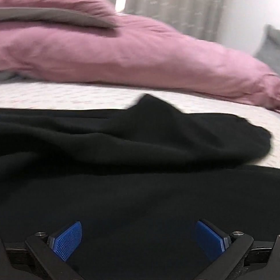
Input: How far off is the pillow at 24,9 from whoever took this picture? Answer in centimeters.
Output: The pillow at 24,9 sits about 50.3 centimeters away.
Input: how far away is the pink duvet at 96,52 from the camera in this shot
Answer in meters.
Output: The depth is 0.580 meters.
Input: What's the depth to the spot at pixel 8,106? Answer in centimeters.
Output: It's about 39.9 centimeters away.
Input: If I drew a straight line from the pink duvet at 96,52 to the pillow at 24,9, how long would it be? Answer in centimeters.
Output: Approximately 28.8 centimeters.
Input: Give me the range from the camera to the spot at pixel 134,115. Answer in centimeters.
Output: Somewhere near 35.2 centimeters.
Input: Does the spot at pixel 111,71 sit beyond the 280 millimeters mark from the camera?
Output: yes
